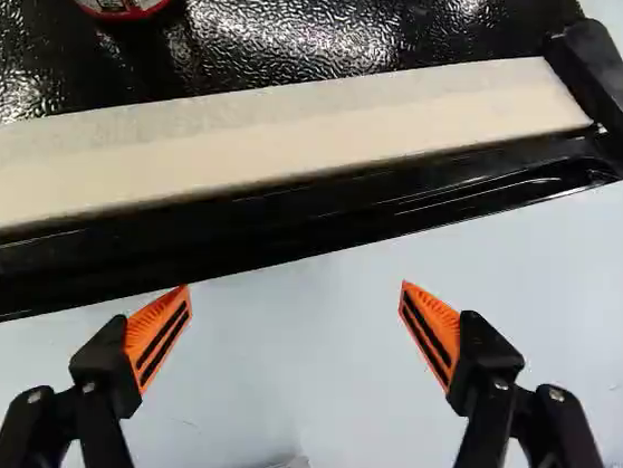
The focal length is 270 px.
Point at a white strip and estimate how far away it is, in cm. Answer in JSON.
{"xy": [96, 161], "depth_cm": 12.9}
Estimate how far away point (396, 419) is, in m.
0.888
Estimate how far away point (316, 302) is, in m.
0.911
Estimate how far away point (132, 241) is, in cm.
13.2
